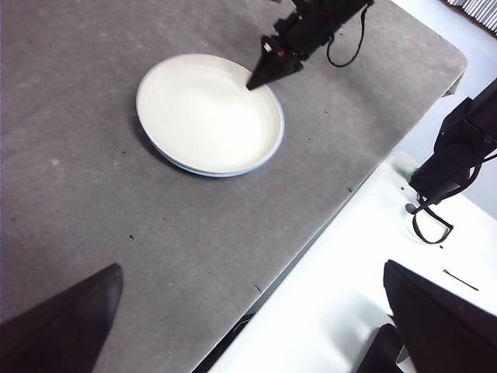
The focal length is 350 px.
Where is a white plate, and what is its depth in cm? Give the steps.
Position in the image: (218, 128)
Edge pixels: (152, 68), (264, 162)
Apparent span = sqrt((264 - 152)**2 + (162 - 68)**2) = 146 px
Actual span ~ 21.9 cm
Depth = focal length * actual span / apparent span = 350 * 21.9 / 146 = 52.5 cm
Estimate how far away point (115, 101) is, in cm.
51.3
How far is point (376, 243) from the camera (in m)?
0.50
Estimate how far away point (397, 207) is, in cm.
54.7
